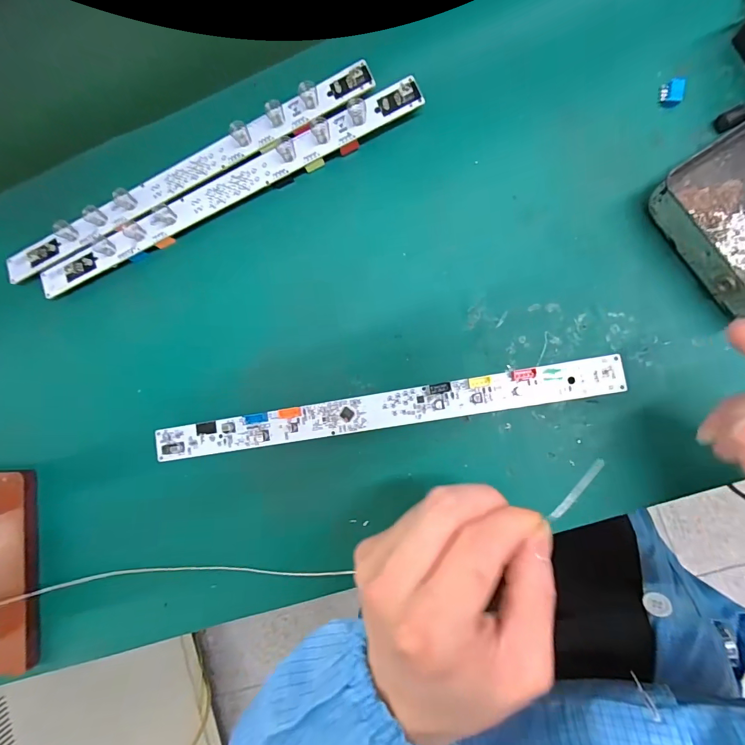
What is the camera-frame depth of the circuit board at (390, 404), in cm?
24.2
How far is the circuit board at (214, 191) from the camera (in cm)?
25.9
